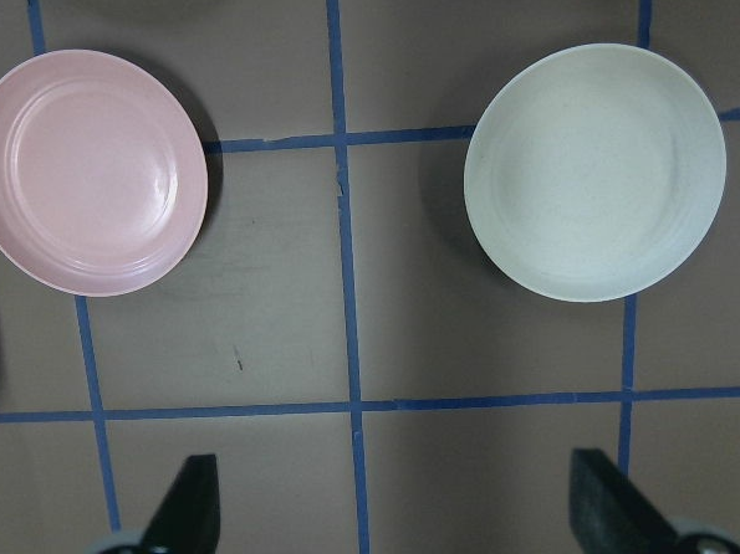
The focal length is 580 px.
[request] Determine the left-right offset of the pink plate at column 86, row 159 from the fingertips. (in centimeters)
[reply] left: 23.2
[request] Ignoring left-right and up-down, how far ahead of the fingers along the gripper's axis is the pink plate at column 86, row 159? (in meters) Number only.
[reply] 0.335
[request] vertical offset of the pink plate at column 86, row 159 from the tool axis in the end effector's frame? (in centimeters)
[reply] up: 10.3
